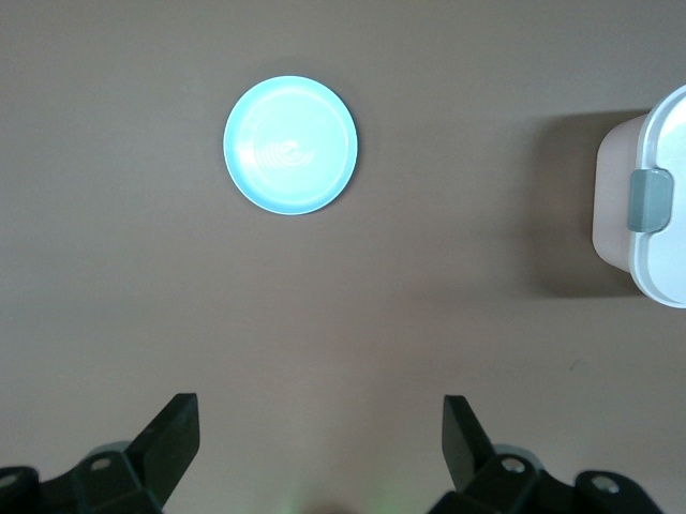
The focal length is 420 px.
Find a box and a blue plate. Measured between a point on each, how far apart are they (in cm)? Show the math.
Box: pixel (654, 205), depth ≈ 42.4 cm
Blue plate: pixel (291, 145), depth ≈ 57.9 cm
Difference in the image plane ≈ 40.8 cm
Depth difference = 57.9 - 42.4 = 15.5 cm
Total distance = sqrt(difference in the image plane^2 + depth difference^2) = sqrt(40.8^2 + 15.5^2) = 43.6 cm
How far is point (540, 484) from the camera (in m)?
0.10
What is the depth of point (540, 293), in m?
0.61
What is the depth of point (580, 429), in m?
0.64
